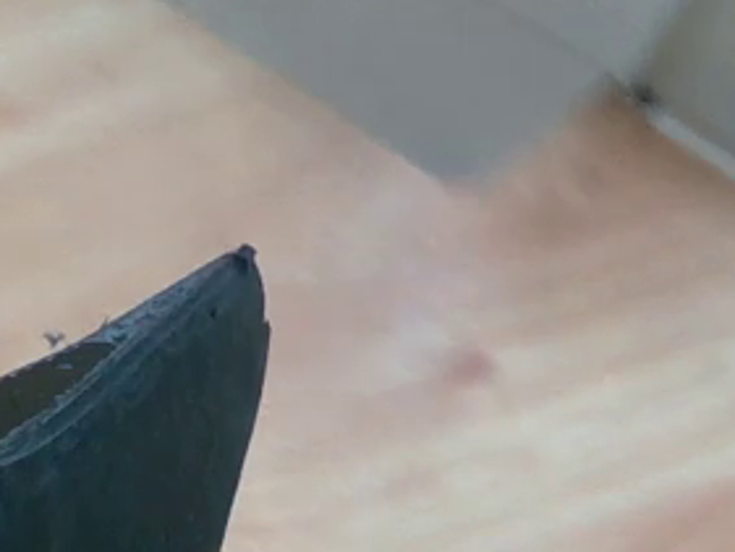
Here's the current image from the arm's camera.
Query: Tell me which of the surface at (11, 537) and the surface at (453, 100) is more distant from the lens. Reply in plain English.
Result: Comparing how far the surface at (11, 537) and the surface at (453, 100) are from the camera, the farther is the surface at (453, 100).
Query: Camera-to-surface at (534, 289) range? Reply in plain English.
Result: The surface at (534, 289) lies at roughly 38.3 cm from the camera.
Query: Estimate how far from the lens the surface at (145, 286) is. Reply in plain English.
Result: Relative to the camera, the surface at (145, 286) sits at a depth of 40.5 cm.
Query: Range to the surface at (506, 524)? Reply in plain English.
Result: From the lens, the surface at (506, 524) is about 39.4 cm away.
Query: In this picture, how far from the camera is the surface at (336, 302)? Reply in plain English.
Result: The scene depth at the surface at (336, 302) is 39.5 cm.
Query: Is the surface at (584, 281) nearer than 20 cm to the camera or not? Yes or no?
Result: No
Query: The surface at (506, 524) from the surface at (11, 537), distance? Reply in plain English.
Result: The real-world distance between the surface at (506, 524) and the surface at (11, 537) is approximately 32.4 cm.
